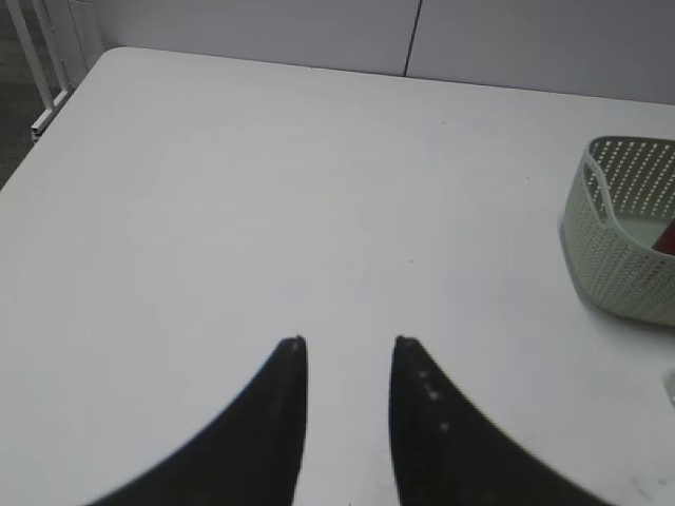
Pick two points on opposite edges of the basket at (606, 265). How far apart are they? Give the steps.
Actual size: about 14.8 cm
Edge pixels: (617, 136), (617, 315)
Apparent size = 315 - 136 = 179 px
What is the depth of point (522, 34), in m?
0.59
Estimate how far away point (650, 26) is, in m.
0.57
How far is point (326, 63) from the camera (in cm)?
64.6
